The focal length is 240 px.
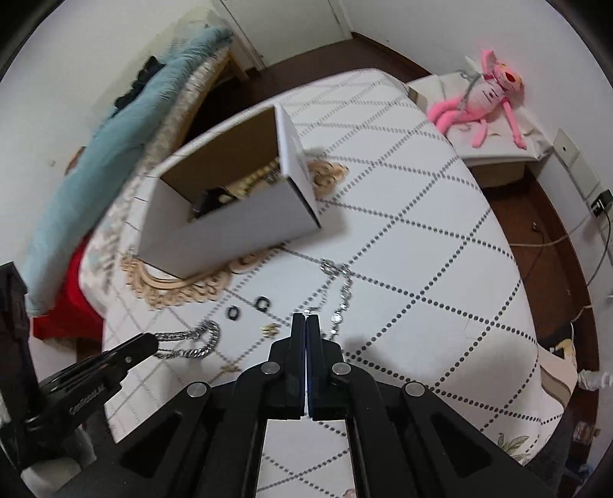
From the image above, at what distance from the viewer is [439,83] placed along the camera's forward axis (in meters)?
0.523

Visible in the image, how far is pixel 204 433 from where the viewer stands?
0.050 metres

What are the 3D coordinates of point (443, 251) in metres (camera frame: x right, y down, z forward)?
(0.106, -0.007, 0.159)

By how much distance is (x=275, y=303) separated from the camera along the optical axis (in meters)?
0.196

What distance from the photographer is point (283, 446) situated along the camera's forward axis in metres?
0.145

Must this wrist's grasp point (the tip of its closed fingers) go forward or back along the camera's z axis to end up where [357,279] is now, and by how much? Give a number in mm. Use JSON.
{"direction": "forward", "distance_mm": 49}

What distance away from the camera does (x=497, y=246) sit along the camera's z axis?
141 mm

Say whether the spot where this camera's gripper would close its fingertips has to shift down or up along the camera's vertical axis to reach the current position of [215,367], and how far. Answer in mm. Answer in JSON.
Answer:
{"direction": "down", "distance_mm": 63}

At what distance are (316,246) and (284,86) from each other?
5.250 ft

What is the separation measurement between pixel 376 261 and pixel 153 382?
284mm

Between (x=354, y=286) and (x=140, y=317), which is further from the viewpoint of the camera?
(x=140, y=317)

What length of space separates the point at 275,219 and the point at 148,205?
163mm

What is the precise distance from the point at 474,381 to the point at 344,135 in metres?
0.272

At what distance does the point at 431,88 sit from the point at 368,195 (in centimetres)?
70.7

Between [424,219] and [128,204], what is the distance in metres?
0.607

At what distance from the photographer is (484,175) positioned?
0.466 metres

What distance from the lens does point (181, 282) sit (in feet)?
0.825

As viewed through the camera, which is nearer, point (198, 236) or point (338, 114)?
point (198, 236)

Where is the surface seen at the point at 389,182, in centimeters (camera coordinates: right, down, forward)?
(7.8, -7.2, 20.0)

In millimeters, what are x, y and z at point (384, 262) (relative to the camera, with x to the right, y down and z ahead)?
(61, 2, 175)

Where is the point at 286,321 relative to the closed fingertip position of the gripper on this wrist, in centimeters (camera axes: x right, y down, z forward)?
(-1.6, 1.4, 5.8)

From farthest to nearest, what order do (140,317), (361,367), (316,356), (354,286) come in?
(140,317) > (354,286) > (361,367) > (316,356)

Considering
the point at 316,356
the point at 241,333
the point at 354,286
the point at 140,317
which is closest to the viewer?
the point at 316,356

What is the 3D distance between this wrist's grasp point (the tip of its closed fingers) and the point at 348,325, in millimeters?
51

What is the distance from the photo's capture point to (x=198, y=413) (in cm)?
5.3

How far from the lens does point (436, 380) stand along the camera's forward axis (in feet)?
0.420
